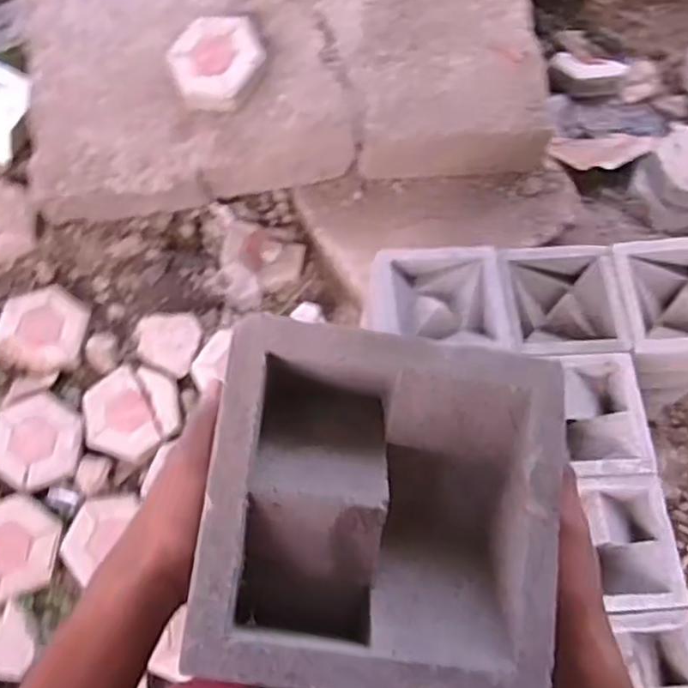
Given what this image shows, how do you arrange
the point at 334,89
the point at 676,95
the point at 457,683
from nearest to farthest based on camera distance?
the point at 457,683 → the point at 334,89 → the point at 676,95

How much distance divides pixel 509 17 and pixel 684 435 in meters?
1.051

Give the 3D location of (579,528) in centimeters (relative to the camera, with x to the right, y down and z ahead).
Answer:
(13.3, 10.9, 39.5)

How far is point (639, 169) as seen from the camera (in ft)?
5.895

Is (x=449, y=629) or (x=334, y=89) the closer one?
(x=449, y=629)

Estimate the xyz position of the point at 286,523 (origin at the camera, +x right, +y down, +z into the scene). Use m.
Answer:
(-0.034, 0.103, 0.377)

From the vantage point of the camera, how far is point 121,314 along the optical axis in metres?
1.658

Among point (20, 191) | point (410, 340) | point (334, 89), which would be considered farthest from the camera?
point (20, 191)

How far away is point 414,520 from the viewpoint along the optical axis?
0.425m

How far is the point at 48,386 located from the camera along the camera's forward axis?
5.015 ft

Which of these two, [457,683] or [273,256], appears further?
[273,256]

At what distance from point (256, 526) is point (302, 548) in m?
0.030

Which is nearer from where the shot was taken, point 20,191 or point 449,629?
point 449,629

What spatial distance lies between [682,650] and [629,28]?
1716 millimetres

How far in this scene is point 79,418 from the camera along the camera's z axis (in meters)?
1.501

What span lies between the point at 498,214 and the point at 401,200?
0.260 m

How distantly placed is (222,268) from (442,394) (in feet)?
4.590

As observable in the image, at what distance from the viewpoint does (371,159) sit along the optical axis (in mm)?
1662

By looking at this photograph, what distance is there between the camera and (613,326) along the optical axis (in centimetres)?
116.5

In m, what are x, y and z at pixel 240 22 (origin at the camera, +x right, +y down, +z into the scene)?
(-0.241, -0.702, 1.602)

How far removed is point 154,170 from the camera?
1616 millimetres

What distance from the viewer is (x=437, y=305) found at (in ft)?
3.785

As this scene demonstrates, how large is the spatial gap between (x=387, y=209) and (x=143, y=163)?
579 millimetres
